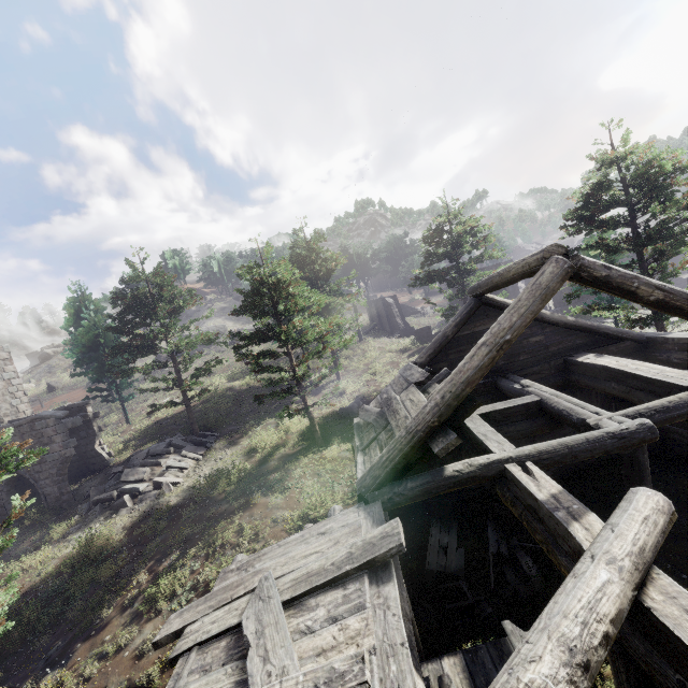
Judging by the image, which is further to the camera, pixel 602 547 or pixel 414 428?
pixel 414 428

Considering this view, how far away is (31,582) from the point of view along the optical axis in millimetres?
12938

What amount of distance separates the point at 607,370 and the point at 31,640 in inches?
714

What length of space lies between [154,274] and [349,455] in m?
15.2

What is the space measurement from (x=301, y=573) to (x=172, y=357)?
1895 cm

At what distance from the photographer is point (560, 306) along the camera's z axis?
115ft

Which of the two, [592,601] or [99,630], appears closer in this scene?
[592,601]

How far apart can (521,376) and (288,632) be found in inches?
362

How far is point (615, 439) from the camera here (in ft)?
18.4

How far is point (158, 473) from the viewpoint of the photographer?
17.2 metres

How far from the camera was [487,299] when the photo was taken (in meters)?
10.3

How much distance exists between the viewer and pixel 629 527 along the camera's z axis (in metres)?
3.36

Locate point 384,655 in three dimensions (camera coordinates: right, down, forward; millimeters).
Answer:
(371, 2868, 3170)

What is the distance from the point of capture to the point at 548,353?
1043 cm

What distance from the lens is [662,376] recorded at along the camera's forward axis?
282 inches

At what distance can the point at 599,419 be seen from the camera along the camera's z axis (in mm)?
6129

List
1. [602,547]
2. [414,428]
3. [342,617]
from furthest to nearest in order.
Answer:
[414,428] > [342,617] > [602,547]

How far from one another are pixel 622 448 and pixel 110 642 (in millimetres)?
13077

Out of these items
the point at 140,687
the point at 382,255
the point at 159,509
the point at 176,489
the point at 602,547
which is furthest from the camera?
the point at 382,255

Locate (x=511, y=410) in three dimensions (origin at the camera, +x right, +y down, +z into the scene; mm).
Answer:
(3817, 1510, 7855)

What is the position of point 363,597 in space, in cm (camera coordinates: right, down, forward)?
(22, 281, 382)

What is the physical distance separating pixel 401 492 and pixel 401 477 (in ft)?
1.37

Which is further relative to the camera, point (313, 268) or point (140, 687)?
point (313, 268)
